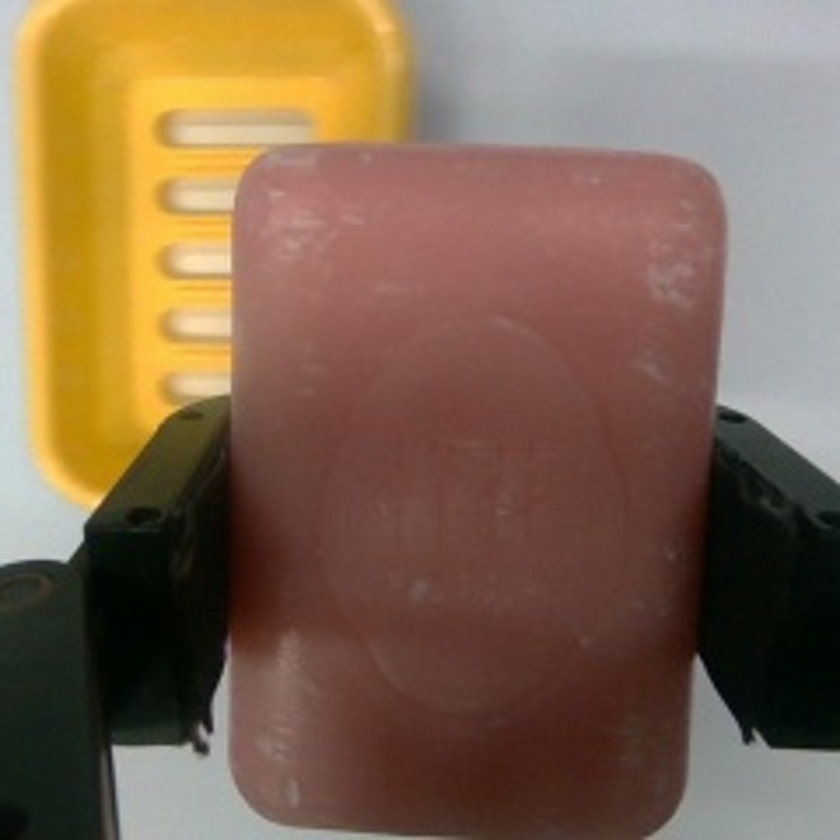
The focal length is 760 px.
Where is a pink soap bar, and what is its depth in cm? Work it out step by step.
Pixel: (481, 285)
Edge pixels: (235, 487), (704, 495)
Size in the image = √((704 - 235)² + (495 - 487)²) = 469 px
Real size ≈ 4.7 cm
Depth = focal length × real size / size in the image = 760 × 4.7 / 469 = 7.6 cm
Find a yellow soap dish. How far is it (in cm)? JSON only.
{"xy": [169, 85], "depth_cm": 19.8}
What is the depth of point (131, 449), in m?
0.21
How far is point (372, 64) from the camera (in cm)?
17.7
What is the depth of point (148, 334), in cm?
20.9
